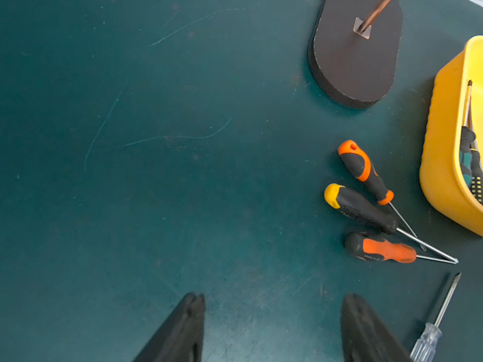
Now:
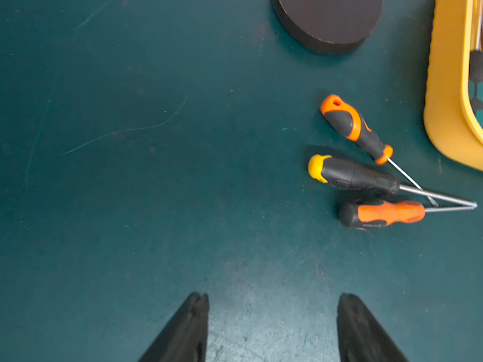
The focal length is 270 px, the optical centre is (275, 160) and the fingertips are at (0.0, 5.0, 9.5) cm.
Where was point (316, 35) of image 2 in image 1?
[341, 90]
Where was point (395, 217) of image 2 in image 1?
[391, 255]
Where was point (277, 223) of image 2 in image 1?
[292, 241]
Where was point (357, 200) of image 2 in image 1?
[362, 233]
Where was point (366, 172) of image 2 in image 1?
[371, 207]
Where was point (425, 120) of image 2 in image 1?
[420, 176]
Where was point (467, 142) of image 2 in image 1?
[455, 198]
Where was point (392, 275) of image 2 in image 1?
[383, 306]
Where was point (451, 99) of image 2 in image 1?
[444, 161]
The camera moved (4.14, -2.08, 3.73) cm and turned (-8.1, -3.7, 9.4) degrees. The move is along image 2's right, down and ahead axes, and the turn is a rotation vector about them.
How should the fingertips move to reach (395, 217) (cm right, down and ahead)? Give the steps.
In image 1: (391, 255)
Lens distortion: small
Without the rotation = (391, 255) rotated by (8.1, 3.7, -9.4) degrees = (419, 195)
Disparity in x = 419 - 395 = 24 px
Pixels from centre = 419 - 275 = 144 px
Depth = (focal length × move right - pixels from centre × move ahead) / disparity = (270 × 4.14 - 144 × 3.73) / 24 = (1117.8 - 537.12) / 24 = 580.68 / 24 = 24.2 cm
Right of the camera ≈ 10.8 cm
Down from the camera ≈ 4.9 cm
From the fingertips = (right, down, depth) - fingertips = (10.8, 4.9, 24.2) - (0.0, 5.0, 9.5) = (10.8, -0.1, 14.7) cm
Between the fingers? no
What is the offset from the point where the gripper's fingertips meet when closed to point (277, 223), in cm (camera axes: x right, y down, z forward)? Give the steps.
In image 1: (292, 241)
Lens distortion: small
Without the rotation = (292, 241) rotated by (8.1, 3.7, -9.4) degrees = (318, 196)
Disparity in x = 318 - 277 = 41 px
Pixels from centre = 318 - 275 = 43 px
Depth = (focal length × move right - pixels from centre × move ahead) / disparity = (270 × 4.14 - 43 × 3.73) / 41 = (1117.8 - 160.39) / 41 = 957.41 / 41 = 23.4 cm
Right of the camera ≈ 0.2 cm
Down from the camera ≈ 5.2 cm
From the fingertips = (right, down, depth) - fingertips = (0.2, 5.2, 23.4) - (0.0, 5.0, 9.5) = (0.2, 0.2, 13.9) cm
Between the fingers? no
